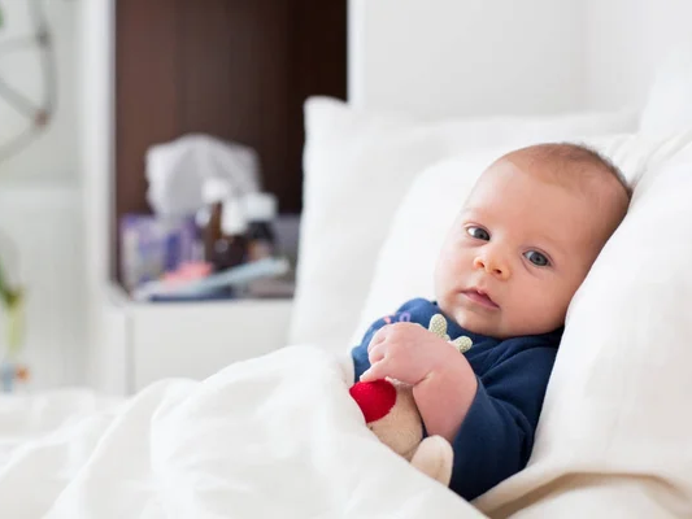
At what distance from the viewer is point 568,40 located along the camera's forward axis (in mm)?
1942

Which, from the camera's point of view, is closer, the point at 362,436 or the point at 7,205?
the point at 362,436

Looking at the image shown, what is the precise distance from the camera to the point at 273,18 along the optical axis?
2763 mm

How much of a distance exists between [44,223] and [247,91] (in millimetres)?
717

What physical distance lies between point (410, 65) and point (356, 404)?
49.1 inches

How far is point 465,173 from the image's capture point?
1.23 metres

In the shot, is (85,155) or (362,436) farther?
(85,155)

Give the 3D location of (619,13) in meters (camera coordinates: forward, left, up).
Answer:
(1.80, -0.49, 0.44)

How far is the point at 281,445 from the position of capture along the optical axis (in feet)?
2.45

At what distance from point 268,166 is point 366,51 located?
36.5 inches

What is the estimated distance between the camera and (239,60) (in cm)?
274

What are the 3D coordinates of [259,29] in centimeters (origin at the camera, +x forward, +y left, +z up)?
(275, 24, 63)

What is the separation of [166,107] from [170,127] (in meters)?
0.05

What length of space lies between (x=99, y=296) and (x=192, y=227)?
0.27m

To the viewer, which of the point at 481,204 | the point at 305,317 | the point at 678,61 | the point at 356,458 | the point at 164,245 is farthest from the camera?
the point at 164,245

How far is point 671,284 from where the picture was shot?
2.38ft

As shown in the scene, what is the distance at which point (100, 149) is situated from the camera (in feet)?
8.20

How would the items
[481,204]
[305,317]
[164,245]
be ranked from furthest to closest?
1. [164,245]
2. [305,317]
3. [481,204]

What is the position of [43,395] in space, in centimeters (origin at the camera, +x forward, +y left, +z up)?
(131, 39, -18)

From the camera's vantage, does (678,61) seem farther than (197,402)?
Yes

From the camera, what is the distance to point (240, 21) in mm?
2729

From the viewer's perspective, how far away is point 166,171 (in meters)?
2.48

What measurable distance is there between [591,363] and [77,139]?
2.46 meters
